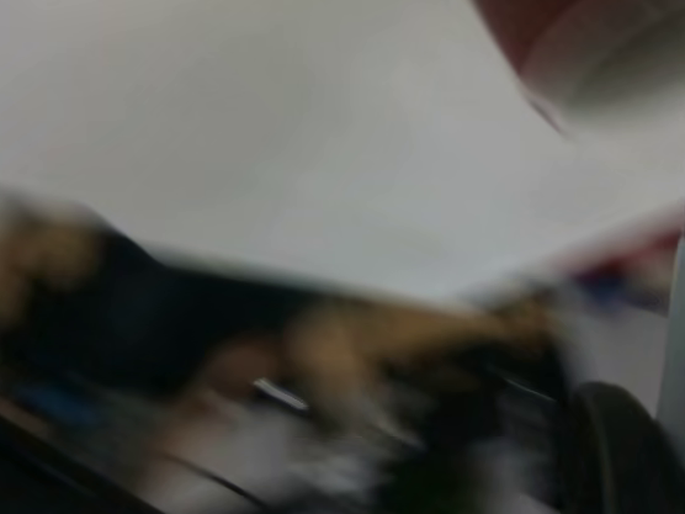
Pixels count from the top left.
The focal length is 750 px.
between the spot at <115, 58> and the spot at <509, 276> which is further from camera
the spot at <509, 276>

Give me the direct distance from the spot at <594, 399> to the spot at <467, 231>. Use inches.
17.3 inches

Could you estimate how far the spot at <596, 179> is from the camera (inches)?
20.5 inches

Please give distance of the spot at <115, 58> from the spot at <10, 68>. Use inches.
1.4 inches

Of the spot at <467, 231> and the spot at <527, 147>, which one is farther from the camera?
the spot at <467, 231>

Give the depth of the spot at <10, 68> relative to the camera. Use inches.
11.1 inches

